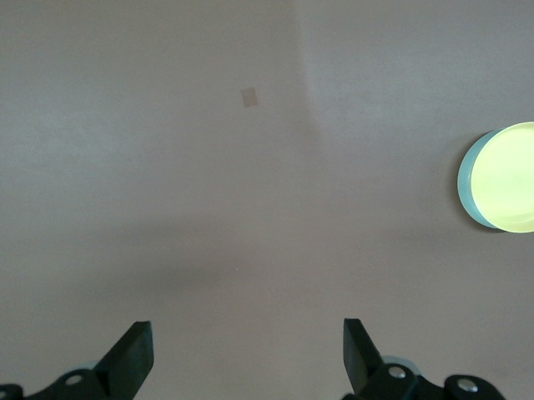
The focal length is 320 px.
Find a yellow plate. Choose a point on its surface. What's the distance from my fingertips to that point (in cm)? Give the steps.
Where the fingertips would meet: at (249, 325), depth ≈ 16.4 cm
Yellow plate: at (505, 177), depth ≈ 54.8 cm
Forward = object depth - fingertip depth = 54.8 - 16.4 = 38.4 cm
Right of the fingertips ≈ 41.3 cm
Down from the fingertips ≈ -10.8 cm
Total distance = √(forward² + right² + down²) = √(38.4² + 41.3² + (-10.8)²) = 57.4 cm
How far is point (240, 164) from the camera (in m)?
0.568
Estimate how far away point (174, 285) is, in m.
0.602
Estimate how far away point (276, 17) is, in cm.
53.0
